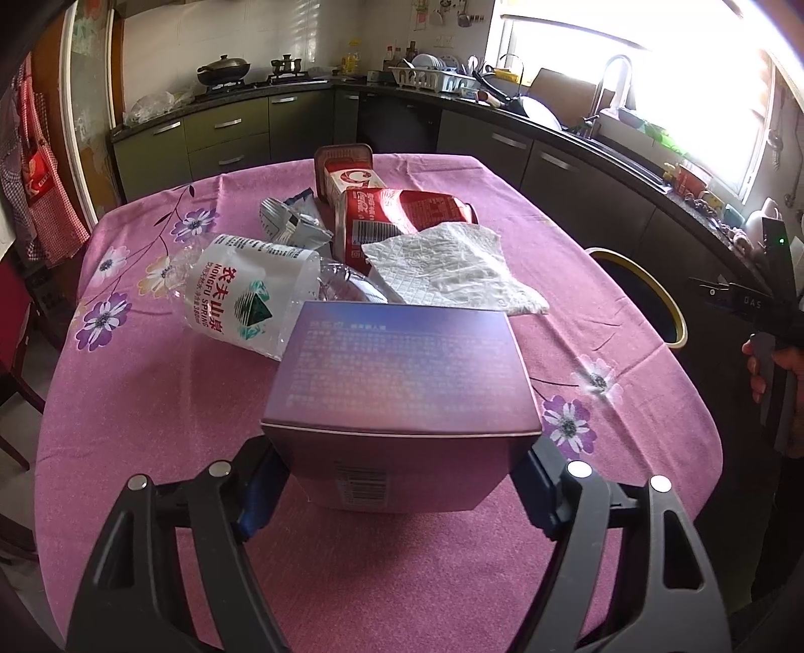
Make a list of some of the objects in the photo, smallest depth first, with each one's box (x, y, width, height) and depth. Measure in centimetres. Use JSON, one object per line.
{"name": "clear plastic bottle", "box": [166, 234, 155, 126], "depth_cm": 15.2}
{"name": "clear plastic bottle", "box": [319, 258, 69, 45], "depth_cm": 16.4}
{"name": "white paper napkin", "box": [362, 222, 187, 93], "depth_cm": 19.2}
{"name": "red snack box", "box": [333, 187, 144, 87], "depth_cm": 21.4}
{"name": "wooden cutting board", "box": [527, 68, 87, 59], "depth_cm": 90.3}
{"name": "white dish rack", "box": [388, 67, 91, 26], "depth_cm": 111.9}

